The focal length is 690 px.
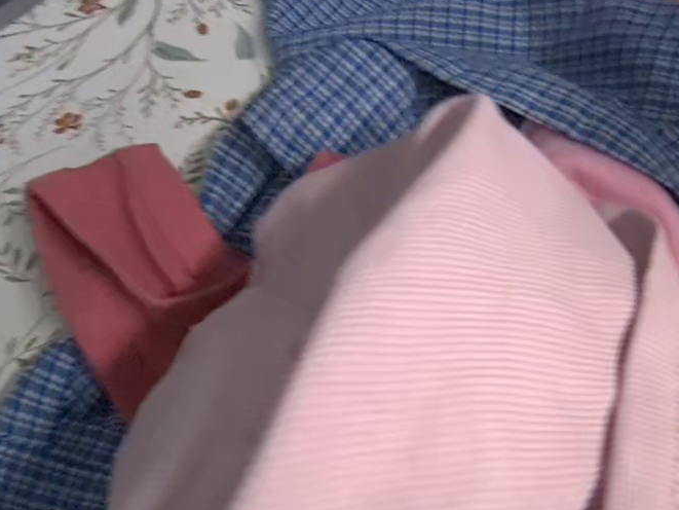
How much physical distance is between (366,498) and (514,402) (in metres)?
0.034

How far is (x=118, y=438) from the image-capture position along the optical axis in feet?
0.973

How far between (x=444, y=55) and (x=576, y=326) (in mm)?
179

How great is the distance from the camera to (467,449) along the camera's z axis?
123 mm

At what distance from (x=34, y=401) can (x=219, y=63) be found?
21.2 cm

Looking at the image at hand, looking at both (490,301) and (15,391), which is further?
(15,391)

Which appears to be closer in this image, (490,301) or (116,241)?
(490,301)

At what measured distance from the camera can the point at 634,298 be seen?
0.522 ft

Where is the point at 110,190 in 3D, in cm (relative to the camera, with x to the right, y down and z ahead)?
(-9.5, -2.4, 32.8)

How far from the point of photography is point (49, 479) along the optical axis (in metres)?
0.288

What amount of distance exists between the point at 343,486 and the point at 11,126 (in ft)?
1.168

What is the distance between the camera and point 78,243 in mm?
321

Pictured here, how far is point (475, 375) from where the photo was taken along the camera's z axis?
0.130 metres

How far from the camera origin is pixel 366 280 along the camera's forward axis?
0.137 meters

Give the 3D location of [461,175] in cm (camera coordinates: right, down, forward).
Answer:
(2.9, -1.7, 15.9)

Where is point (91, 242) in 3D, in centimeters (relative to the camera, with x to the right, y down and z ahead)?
(-9.7, -0.3, 31.1)

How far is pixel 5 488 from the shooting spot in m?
0.287

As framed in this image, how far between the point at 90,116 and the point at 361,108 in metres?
0.185

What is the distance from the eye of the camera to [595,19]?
1.072ft
